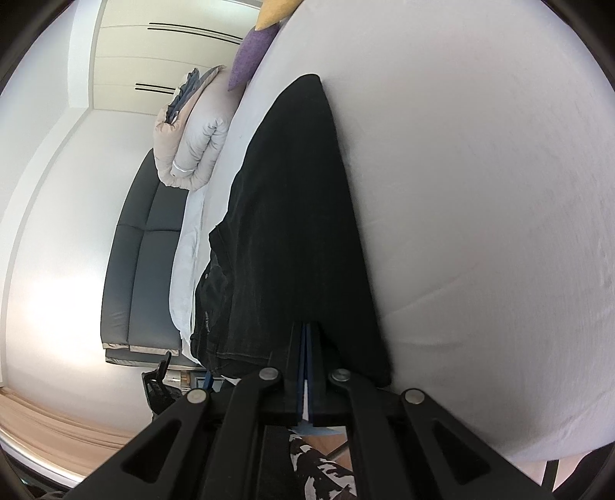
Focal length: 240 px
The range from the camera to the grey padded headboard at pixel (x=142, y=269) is 1.555 m.
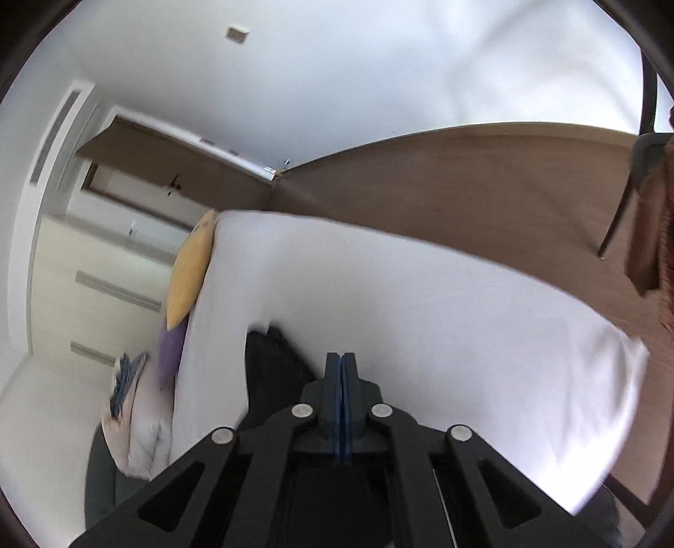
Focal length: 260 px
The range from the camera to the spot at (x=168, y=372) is 1.096 m.
